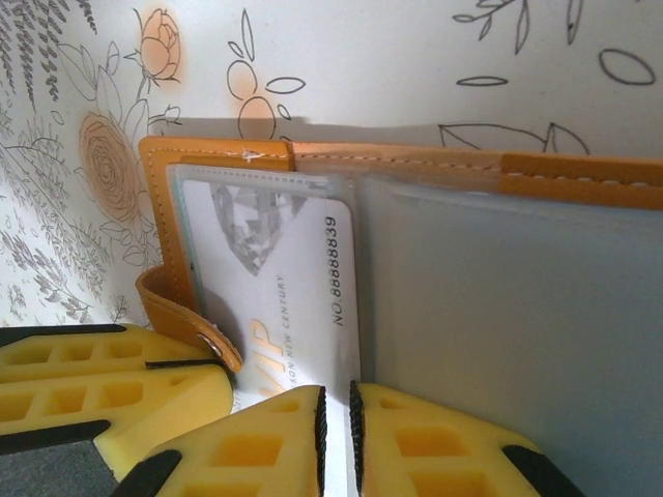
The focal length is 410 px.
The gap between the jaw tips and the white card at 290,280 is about 3.0 cm.
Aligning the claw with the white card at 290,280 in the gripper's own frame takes 1.1 cm to the left and 2.5 cm up.
